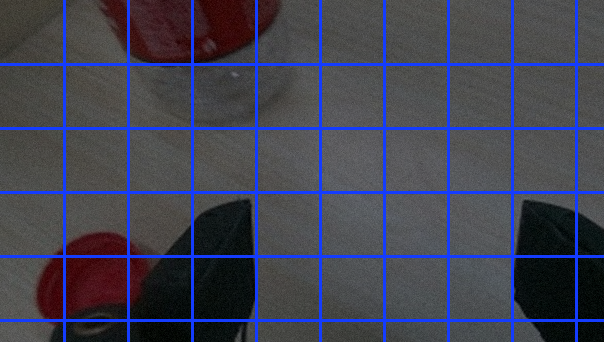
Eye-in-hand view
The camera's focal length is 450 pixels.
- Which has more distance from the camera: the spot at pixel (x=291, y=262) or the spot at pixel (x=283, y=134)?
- the spot at pixel (x=283, y=134)
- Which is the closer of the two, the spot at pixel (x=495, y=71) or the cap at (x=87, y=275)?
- the cap at (x=87, y=275)
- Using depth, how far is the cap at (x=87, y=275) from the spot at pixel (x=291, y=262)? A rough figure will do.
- about 0.07 m
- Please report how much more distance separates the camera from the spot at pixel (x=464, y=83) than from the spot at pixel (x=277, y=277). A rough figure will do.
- about 0.04 m
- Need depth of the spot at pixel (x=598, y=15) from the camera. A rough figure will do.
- about 0.21 m
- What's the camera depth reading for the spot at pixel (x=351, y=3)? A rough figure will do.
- about 0.23 m
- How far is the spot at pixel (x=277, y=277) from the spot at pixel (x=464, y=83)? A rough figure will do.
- about 0.12 m
